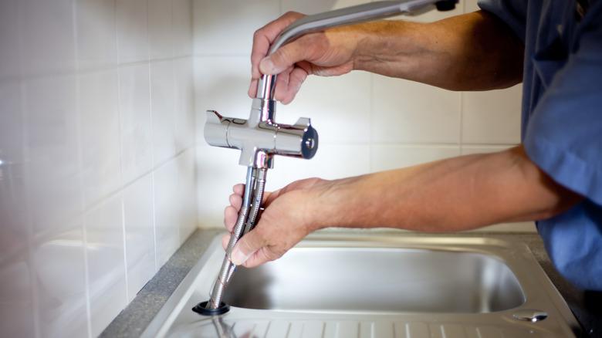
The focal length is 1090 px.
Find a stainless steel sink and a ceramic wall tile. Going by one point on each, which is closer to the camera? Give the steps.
Stainless steel sink: pixel (378, 282), depth ≈ 148.8 cm
Ceramic wall tile: pixel (52, 153), depth ≈ 103.3 cm
Depths: 103.3 < 148.8
Answer: ceramic wall tile
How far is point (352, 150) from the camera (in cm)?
156.8
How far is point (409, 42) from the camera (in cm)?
130.4
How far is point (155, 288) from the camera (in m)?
1.293
